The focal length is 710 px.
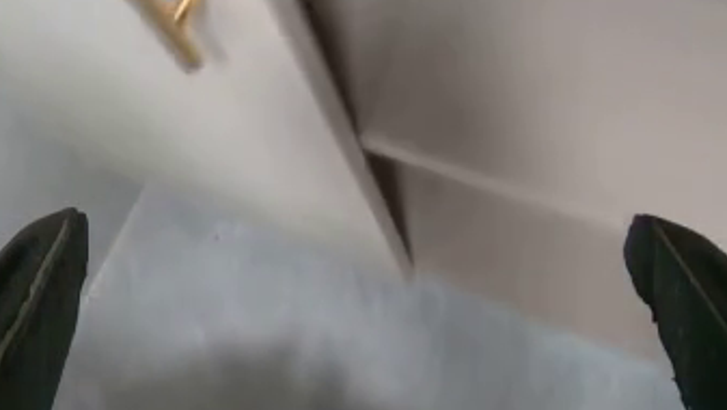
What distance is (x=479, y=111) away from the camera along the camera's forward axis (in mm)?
440

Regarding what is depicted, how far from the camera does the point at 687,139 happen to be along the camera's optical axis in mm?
408

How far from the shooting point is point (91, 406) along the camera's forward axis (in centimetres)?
85.3

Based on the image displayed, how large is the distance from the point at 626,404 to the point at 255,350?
0.405 meters

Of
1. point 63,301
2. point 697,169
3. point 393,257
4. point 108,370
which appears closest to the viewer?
point 63,301

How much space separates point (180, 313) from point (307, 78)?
22.79 inches

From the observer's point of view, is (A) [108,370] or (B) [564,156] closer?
(B) [564,156]

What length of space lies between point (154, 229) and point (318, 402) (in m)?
0.317

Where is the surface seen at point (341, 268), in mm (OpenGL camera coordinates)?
(-27, -75, -835)

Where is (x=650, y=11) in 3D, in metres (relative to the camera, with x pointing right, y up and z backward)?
(0.167, 0.113, -0.438)

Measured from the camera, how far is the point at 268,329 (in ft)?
2.728

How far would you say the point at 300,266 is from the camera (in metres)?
0.847

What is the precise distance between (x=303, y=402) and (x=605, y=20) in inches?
20.78

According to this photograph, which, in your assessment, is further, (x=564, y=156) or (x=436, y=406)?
(x=436, y=406)

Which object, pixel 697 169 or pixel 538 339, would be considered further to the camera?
pixel 538 339

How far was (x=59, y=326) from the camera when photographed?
0.326 feet

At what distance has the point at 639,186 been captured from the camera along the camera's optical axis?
1.326 ft

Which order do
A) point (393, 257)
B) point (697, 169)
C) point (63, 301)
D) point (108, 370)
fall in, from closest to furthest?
point (63, 301) → point (697, 169) → point (393, 257) → point (108, 370)

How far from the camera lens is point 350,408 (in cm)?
77.8

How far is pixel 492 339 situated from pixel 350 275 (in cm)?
17.7

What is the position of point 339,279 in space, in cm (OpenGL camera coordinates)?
(-2.9, -8.7, -83.0)

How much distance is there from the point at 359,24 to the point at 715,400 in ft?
1.341

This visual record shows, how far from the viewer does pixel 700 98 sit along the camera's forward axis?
0.414 m
